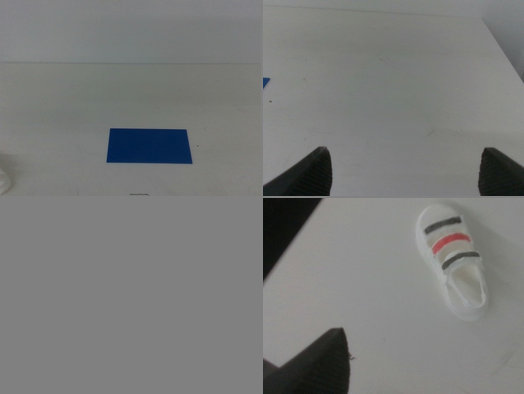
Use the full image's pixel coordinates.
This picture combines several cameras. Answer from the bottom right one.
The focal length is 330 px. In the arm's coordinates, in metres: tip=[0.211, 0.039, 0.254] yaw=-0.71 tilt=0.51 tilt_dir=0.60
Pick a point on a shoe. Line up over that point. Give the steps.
Shoe: pixel (452, 260)
Going straight down, the gripper lands at: (416, 321)
Error right in the picture: about 0.033 m
Error up in the picture: about 0.059 m
Picture right, in the arm's axes = (cos(yaw), sin(yaw)) = (cos(-0.71), sin(-0.71)) = (0.758, -0.652)
Picture up, in the arm's axes = (-sin(yaw), cos(yaw)) = (0.652, 0.758)
Move = error right * picture right + error up * picture up = 0.033 * (0.758, -0.652) + 0.059 * (0.652, 0.758) = (0.063, 0.023) m
Target = tip + move = (0.211, 0.039) + (0.063, 0.023) = (0.274, 0.062) m
Length of the move = sqrt(0.063^2 + 0.023^2) = 0.067 m
Lined up already (within 0.02 m)? 0.067 >= 0.02, so no
